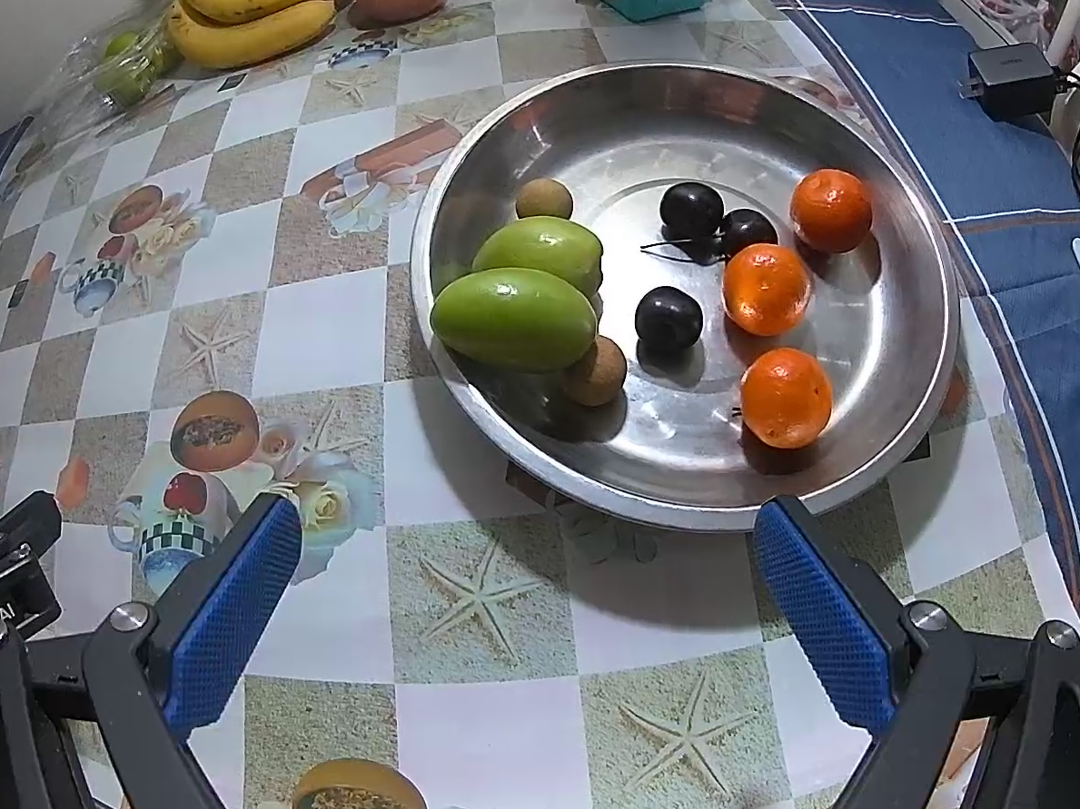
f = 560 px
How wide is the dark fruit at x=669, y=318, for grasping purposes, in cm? 2.6
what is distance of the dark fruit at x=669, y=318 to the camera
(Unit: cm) 20.6
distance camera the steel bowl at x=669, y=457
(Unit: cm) 20.0
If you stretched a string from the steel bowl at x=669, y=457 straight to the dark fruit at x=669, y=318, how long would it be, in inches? 2.1
